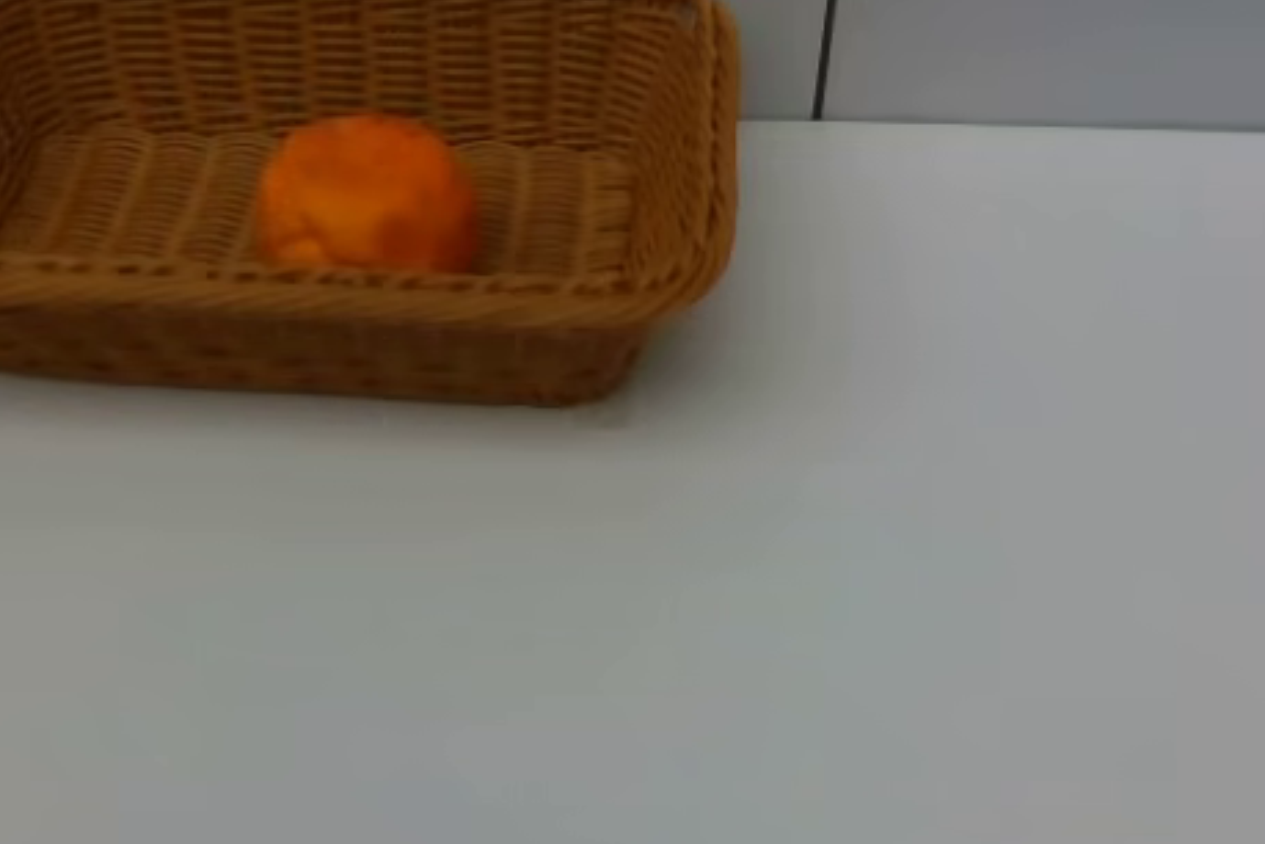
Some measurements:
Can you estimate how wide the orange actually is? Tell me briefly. Just about 7.2 cm.
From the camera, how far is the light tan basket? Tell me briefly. Approximately 53.6 cm.
